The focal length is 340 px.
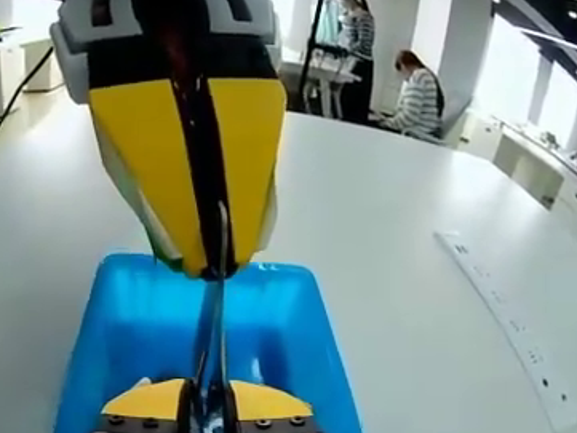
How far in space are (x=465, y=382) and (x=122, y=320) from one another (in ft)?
0.829

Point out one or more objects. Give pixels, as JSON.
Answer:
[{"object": "thin metal tweezers", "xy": [211, 321]}]

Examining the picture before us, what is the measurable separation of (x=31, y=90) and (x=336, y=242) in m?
4.239

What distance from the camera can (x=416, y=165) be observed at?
637mm

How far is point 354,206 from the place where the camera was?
16.10 inches

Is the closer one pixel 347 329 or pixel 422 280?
pixel 347 329

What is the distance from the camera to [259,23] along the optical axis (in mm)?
99

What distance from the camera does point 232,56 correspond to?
3.42 inches

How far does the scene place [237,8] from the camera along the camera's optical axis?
100mm

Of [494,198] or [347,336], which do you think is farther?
[494,198]

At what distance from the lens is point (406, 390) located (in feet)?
0.656

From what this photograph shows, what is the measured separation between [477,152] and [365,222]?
3.006 m

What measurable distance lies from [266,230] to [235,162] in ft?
0.057

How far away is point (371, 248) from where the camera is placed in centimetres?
33.7

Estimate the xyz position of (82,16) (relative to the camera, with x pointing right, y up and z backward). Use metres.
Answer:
(-0.060, 0.065, -0.078)

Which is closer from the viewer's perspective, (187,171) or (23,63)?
(187,171)

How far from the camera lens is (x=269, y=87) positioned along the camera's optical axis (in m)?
0.085

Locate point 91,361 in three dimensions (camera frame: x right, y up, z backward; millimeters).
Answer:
(-88, -68, -126)
